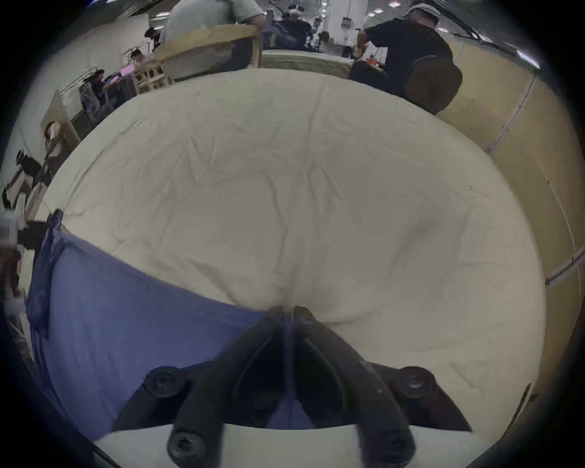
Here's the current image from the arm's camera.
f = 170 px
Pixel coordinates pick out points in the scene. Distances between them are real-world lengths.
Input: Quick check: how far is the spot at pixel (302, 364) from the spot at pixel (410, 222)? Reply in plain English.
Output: Estimated: 15.3 cm.
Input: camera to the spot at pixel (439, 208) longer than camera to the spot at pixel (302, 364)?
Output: yes
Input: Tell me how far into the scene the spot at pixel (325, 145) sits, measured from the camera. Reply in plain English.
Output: Looks like 18.8 cm.
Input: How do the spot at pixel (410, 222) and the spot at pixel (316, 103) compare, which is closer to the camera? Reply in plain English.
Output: The spot at pixel (410, 222), by the look of it.
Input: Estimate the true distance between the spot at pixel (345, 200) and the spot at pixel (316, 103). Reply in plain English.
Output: ~23.9 cm
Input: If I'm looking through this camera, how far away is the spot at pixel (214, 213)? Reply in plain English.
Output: 13.4 cm from the camera.
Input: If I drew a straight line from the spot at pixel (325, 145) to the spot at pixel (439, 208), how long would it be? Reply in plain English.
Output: Straight line: 16.0 cm.
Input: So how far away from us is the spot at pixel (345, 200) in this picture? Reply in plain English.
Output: Its depth is about 14.9 cm.
